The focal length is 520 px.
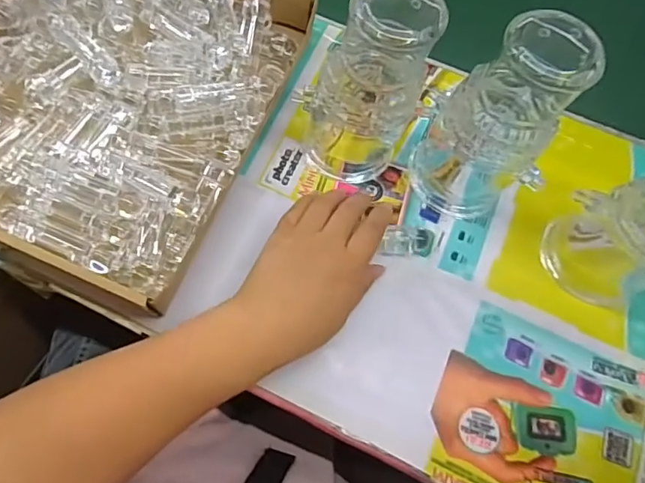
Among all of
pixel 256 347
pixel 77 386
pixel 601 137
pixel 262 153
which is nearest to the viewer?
pixel 77 386

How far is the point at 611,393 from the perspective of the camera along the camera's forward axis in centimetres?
41.1

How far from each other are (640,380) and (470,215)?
0.550ft

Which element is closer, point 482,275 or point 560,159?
point 482,275

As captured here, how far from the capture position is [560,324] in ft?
1.397

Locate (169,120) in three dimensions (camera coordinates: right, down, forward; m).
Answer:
(-0.126, -0.099, 0.407)

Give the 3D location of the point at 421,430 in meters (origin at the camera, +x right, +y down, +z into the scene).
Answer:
(0.069, 0.135, 0.395)

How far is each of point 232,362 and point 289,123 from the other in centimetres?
21.3

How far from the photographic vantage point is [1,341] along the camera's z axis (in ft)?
1.783

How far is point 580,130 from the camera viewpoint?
0.481m

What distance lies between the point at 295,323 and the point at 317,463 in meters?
0.172

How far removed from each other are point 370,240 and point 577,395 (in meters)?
0.190

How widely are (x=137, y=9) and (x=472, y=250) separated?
35.5 cm

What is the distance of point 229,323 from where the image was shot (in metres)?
0.354

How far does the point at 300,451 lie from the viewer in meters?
0.469

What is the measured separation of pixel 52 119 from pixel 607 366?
0.470m

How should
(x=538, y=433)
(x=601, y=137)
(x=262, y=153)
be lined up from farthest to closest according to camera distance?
1. (x=601, y=137)
2. (x=262, y=153)
3. (x=538, y=433)

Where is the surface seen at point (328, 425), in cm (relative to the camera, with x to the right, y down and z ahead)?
(0.3, 13.0, 38.6)

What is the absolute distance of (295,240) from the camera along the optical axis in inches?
14.42

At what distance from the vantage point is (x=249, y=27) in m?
0.435

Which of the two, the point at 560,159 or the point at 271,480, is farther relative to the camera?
the point at 560,159

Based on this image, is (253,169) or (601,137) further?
(601,137)

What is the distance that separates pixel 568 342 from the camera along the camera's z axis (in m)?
0.423
